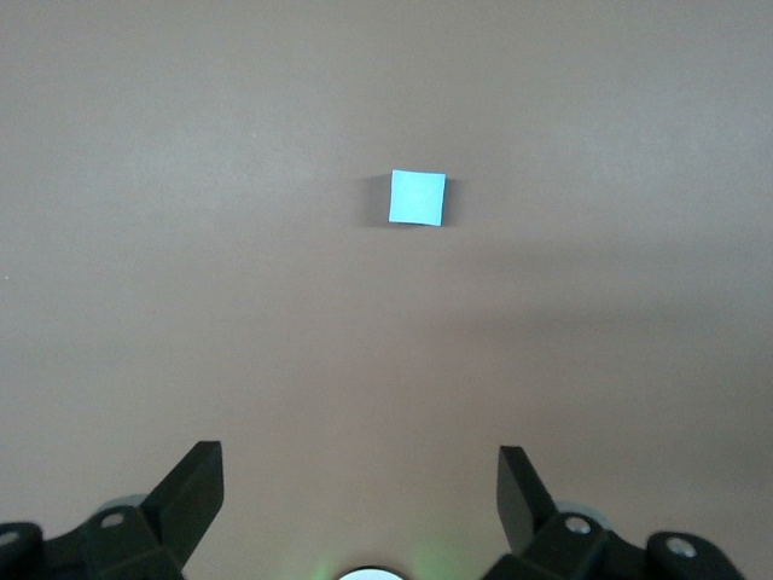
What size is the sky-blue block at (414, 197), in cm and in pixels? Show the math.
Actual span ~ 5.9 cm
Endpoints: (391, 195), (442, 200)
Span in the image = sqrt((442 - 391)**2 + (200 - 195)**2) = 51 px
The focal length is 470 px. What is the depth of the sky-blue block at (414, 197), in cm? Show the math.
Distance from the camera = focal length * actual span / span in the image = 470 * 5.9 / 51 = 54.4 cm
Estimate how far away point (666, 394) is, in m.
0.659
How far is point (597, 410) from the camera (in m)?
0.663
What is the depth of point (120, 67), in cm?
57.2
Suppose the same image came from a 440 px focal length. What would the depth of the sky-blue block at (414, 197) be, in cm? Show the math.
Distance from the camera = focal length * actual span / span in the image = 440 * 5.9 / 51 = 50.9 cm
